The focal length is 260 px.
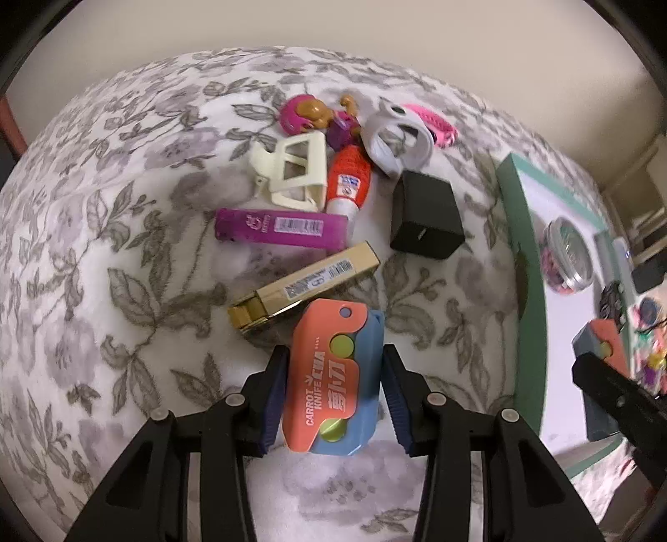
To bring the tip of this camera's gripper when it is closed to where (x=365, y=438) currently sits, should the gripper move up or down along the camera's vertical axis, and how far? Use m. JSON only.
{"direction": "down", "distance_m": 0.033}

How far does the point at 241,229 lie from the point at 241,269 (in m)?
0.023

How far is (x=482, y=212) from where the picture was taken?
185 mm

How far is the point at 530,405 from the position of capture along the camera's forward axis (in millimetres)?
115

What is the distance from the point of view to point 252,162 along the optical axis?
13.5 centimetres

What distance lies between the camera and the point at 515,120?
284 millimetres

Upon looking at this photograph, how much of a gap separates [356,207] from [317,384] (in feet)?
0.340

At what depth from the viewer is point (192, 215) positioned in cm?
15.0

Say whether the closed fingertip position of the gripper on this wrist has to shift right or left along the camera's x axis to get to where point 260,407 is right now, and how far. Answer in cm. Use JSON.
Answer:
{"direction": "left", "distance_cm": 2.4}

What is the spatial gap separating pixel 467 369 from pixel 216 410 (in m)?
0.141

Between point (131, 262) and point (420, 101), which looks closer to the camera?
point (131, 262)

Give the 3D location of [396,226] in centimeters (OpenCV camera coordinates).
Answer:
(3.8, -3.6, 14.7)

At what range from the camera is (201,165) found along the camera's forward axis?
165 millimetres

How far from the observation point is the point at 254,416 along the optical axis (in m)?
0.072

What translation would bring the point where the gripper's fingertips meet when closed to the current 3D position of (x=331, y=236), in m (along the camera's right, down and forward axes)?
(0.000, -0.061, 0.001)

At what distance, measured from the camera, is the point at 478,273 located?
16.3 cm

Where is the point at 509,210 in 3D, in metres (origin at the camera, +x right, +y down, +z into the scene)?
(0.159, -0.068, 0.183)

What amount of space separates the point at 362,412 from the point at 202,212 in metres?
0.153

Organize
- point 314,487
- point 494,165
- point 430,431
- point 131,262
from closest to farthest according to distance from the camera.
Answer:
point 430,431
point 314,487
point 131,262
point 494,165

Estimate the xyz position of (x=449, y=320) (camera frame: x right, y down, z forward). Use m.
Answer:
(0.073, 0.021, 0.148)

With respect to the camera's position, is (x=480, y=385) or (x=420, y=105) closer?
(x=480, y=385)

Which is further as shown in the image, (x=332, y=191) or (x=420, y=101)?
(x=420, y=101)

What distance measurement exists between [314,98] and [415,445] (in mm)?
217

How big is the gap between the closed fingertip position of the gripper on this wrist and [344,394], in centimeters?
3.1

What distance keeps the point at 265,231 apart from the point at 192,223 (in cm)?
5.8

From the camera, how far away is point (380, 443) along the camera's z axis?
11.9cm

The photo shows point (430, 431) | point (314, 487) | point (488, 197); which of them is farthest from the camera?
point (488, 197)
